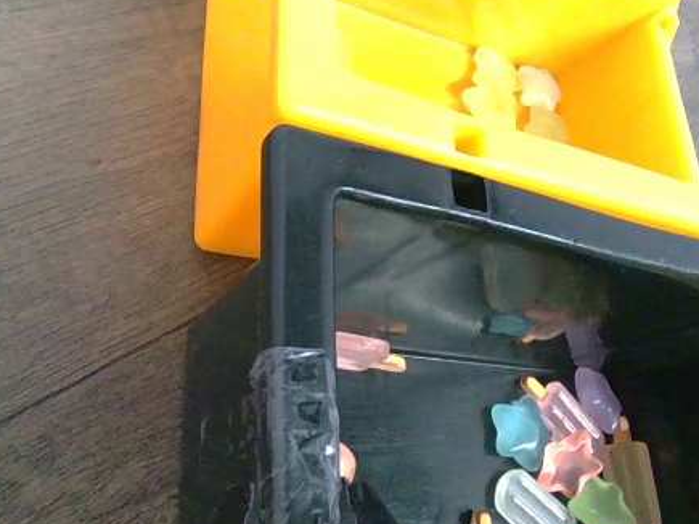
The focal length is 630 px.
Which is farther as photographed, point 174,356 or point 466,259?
point 174,356

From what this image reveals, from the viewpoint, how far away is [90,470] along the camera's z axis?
13.3 cm

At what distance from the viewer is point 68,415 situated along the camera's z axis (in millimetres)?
135

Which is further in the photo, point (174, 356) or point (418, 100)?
point (174, 356)

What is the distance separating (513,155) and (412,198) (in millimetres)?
25

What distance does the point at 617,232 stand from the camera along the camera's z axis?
4.97 inches

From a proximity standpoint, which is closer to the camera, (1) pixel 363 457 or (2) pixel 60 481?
(2) pixel 60 481

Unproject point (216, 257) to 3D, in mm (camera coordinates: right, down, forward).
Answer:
(-36, -1, 167)

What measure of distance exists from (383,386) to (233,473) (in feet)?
0.25

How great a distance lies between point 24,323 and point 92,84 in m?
0.07

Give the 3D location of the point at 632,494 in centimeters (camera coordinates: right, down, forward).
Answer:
(8.7, 7.2, 19.7)

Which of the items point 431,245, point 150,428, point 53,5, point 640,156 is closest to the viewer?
point 431,245

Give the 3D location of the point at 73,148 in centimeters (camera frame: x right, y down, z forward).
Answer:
(-7.1, -2.9, 15.7)

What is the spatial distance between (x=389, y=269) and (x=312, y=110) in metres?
0.04

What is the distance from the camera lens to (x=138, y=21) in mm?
181

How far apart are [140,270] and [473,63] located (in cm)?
14.3

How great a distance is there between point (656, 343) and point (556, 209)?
91 mm

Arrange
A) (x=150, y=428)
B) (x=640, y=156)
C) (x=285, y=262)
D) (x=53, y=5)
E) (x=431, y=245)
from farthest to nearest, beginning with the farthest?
(x=640, y=156) → (x=53, y=5) → (x=150, y=428) → (x=431, y=245) → (x=285, y=262)

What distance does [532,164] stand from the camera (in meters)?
0.12

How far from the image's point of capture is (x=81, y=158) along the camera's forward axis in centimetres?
15.7

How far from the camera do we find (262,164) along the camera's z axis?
94 millimetres

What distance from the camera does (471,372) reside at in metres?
0.19

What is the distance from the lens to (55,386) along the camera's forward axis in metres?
0.14
